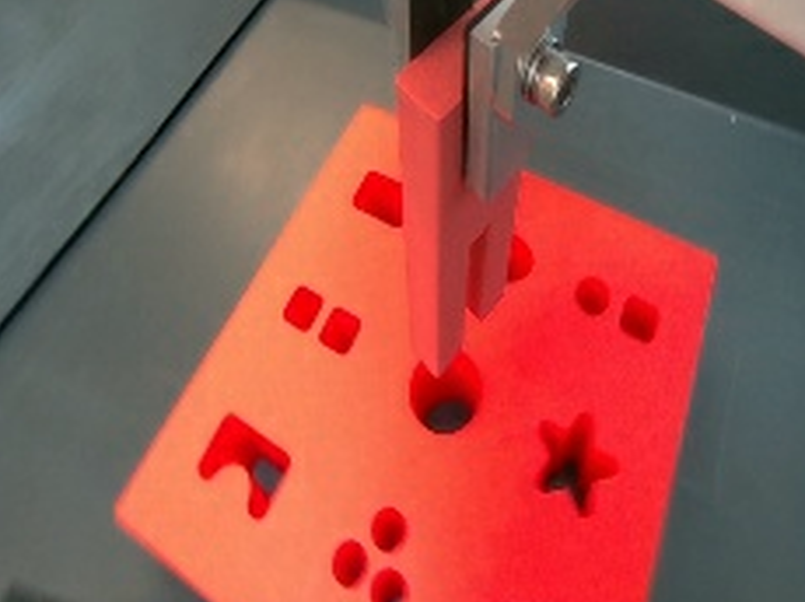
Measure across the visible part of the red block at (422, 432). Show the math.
True size ≈ 22.9 cm
Edge pixels: (214, 343), (658, 534)
Apparent size = √((658 - 214)² + (534 - 343)²) = 483 px
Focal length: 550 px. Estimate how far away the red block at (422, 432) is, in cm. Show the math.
Depth = focal length × true size / apparent size = 550 × 22.9 / 483 = 26.1 cm
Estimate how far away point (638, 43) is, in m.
0.416
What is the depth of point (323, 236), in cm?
31.9
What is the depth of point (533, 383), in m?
0.270
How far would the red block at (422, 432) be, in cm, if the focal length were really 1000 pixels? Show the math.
Depth = focal length × true size / apparent size = 1000 × 22.9 / 483 = 47.4 cm
